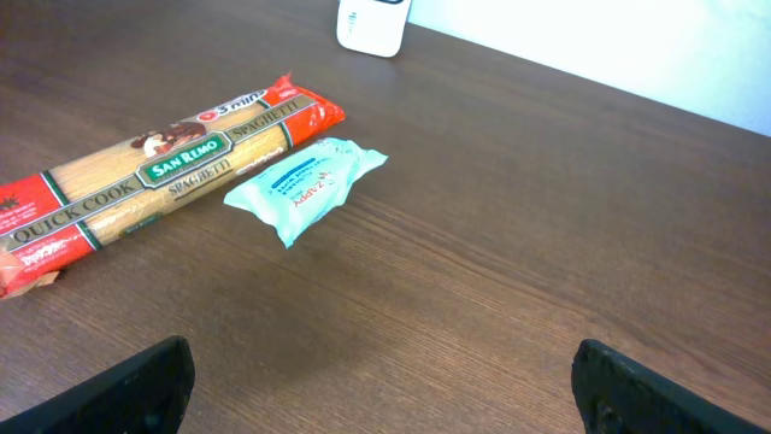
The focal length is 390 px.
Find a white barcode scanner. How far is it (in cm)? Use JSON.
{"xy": [365, 25], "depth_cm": 52.6}
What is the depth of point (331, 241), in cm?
33.7
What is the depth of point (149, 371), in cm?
7.8
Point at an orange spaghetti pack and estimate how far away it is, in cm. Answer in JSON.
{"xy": [81, 204], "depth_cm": 29.0}
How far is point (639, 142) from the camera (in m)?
0.50
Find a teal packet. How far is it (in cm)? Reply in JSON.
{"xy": [301, 187], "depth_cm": 32.5}
